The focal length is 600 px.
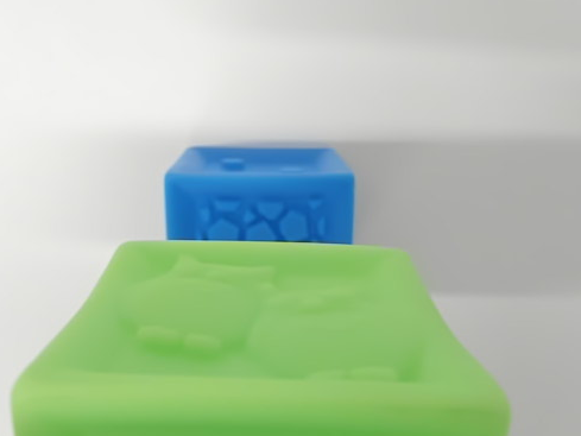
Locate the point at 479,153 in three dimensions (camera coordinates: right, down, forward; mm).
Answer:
(68, -23, 222)

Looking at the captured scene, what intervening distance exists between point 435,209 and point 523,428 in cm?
10.3

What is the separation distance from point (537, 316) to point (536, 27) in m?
0.107

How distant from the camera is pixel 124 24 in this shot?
8.20 inches

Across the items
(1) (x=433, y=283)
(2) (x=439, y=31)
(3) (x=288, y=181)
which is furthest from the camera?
(1) (x=433, y=283)

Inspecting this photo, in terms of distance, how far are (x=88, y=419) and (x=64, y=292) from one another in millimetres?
178

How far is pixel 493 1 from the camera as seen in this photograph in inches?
8.27

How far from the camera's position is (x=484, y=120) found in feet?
0.720

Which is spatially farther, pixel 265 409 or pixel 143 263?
pixel 143 263

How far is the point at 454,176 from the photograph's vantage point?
8.82 inches

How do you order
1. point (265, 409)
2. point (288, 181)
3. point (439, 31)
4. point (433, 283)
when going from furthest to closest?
point (433, 283), point (439, 31), point (288, 181), point (265, 409)

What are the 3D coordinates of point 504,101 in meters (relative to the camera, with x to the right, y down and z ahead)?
(0.075, -0.041, 0.218)

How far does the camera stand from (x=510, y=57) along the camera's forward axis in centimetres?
21.5

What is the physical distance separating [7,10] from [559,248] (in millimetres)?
216

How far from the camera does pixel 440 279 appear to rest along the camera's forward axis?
0.767 feet

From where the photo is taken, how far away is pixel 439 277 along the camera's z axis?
234 millimetres

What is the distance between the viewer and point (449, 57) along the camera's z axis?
214 millimetres

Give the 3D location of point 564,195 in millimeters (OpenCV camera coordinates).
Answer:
(101, -8, 227)

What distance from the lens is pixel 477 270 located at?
233 millimetres

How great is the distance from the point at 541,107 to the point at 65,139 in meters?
0.170

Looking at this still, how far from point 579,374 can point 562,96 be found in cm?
11.1

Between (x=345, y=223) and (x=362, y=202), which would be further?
(x=362, y=202)

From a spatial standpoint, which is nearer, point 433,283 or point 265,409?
point 265,409
